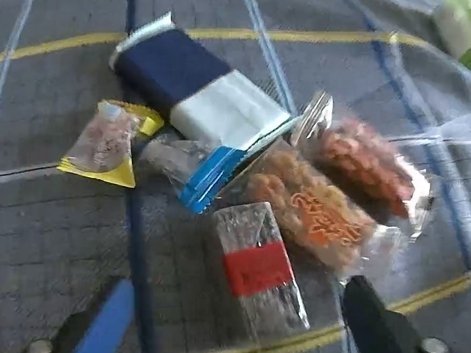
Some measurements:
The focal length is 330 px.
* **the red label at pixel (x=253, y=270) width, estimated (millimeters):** 18
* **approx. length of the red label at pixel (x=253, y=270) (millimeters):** 27
